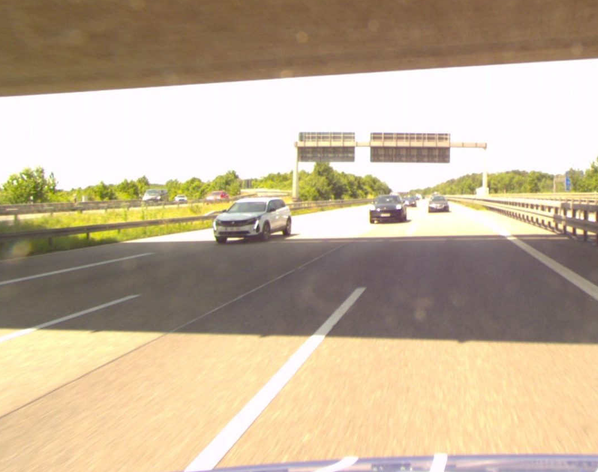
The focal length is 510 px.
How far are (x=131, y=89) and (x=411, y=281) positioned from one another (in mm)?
13369

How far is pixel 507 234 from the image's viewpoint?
58.1 ft

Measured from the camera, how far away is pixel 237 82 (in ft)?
56.5

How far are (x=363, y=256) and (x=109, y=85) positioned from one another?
10345 millimetres

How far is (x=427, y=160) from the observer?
57.1 metres

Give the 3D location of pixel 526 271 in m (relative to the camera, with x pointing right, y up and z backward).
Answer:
(4.66, -0.76, -9.73)

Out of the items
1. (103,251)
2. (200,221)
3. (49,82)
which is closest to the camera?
(49,82)

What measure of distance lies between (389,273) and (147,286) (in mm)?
4833

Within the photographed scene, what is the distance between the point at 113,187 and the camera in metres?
71.2

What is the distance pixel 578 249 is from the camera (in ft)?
41.2

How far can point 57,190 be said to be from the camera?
61.1 m

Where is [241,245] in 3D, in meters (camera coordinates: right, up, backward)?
(-1.77, -0.31, -19.90)

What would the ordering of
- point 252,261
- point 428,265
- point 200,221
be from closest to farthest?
1. point 428,265
2. point 252,261
3. point 200,221

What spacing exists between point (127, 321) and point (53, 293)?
157 inches

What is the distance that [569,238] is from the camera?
50.8ft

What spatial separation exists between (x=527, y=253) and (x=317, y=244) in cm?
817

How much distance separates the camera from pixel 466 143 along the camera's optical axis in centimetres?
5472

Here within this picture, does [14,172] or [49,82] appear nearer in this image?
[49,82]

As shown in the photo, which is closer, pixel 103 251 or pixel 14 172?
pixel 103 251

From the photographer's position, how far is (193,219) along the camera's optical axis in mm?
31299

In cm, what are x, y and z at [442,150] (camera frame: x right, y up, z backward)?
(1587, 936, -5372)

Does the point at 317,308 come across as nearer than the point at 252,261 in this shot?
Yes

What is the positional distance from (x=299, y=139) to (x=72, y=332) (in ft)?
177
